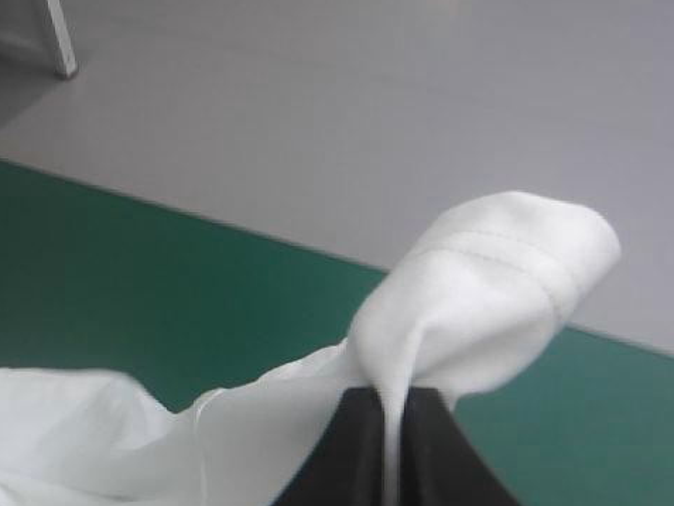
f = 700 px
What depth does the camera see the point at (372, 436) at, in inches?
3.9
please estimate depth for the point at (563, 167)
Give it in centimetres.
73.6
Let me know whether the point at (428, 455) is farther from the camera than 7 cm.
yes
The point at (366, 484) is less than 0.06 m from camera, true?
no
